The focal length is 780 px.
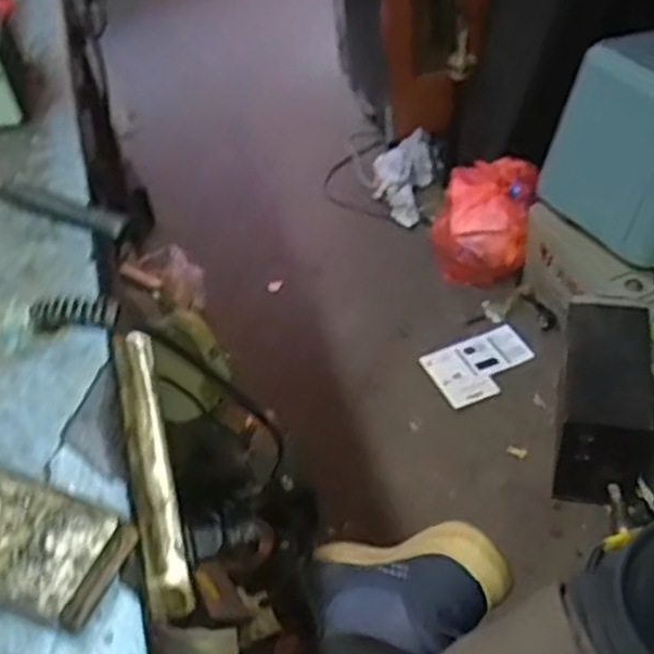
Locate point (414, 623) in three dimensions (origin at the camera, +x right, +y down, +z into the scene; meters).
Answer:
(0.070, 0.238, 0.604)

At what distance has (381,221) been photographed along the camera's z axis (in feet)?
6.528

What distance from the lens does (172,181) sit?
2.059 meters

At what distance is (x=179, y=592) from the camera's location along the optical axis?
0.480 meters

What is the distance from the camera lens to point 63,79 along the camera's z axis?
841 mm

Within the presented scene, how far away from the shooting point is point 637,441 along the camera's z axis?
121.7 centimetres

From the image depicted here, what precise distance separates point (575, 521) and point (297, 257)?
3.049ft

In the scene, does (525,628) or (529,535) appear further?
(529,535)

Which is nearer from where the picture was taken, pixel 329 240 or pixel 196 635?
pixel 196 635

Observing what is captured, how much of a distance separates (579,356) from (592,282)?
30.0 cm

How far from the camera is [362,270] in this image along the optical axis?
1.873m

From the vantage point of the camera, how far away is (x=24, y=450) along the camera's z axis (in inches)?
19.86

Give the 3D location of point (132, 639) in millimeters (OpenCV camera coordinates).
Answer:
(-103, 167, 414)

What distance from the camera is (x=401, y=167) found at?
6.692ft

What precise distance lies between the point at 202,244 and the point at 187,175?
0.189m

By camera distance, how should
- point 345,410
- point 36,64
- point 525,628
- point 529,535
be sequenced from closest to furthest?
point 525,628 → point 36,64 → point 529,535 → point 345,410

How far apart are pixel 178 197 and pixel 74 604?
1.721 m

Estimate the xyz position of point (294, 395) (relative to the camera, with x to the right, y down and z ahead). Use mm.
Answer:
(-62, 138, 1563)

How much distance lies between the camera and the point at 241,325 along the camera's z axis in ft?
5.680

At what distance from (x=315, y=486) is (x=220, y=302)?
22.28 inches

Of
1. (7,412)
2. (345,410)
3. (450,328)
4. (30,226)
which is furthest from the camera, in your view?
(450,328)

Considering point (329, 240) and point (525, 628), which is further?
point (329, 240)

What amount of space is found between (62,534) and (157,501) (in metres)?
0.070
